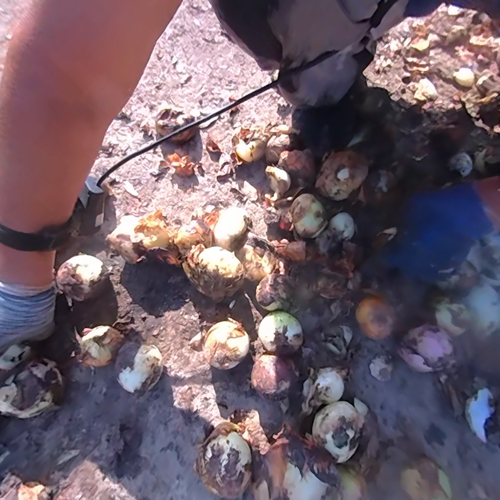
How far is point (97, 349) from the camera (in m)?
0.363
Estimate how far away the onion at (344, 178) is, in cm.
43.8
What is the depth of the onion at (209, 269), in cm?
41.2
